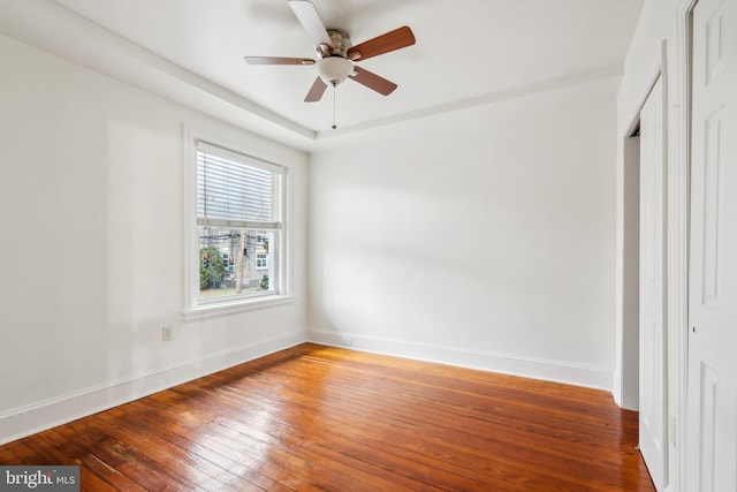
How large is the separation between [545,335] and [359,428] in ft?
6.40

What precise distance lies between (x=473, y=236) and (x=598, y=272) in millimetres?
1112

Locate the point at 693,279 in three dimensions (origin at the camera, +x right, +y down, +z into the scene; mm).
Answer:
(1128, 116, 1219)

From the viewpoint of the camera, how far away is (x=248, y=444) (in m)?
2.16

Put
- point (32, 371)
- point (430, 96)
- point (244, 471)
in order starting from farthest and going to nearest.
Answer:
point (430, 96) > point (32, 371) > point (244, 471)

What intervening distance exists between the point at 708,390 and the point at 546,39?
7.15 feet

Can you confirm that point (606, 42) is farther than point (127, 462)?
Yes

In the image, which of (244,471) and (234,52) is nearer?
(244,471)

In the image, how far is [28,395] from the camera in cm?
224

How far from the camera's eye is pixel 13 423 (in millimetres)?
2168

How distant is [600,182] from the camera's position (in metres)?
3.02

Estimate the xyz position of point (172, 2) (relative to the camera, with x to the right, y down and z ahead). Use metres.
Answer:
(-1.12, -1.38, 2.00)

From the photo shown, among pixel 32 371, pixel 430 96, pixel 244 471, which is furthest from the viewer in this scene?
pixel 430 96

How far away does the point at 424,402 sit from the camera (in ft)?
9.12

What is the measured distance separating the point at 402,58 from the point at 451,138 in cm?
134

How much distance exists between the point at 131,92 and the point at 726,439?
3.84 meters

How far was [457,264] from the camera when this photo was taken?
3666mm

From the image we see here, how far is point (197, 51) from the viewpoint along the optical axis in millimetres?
2457

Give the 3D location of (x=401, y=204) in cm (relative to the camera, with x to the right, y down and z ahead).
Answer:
(37, -47, 400)

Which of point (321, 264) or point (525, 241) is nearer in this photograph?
point (525, 241)

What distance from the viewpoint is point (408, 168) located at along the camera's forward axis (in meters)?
3.95

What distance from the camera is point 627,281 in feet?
8.18

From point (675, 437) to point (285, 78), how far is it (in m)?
3.19
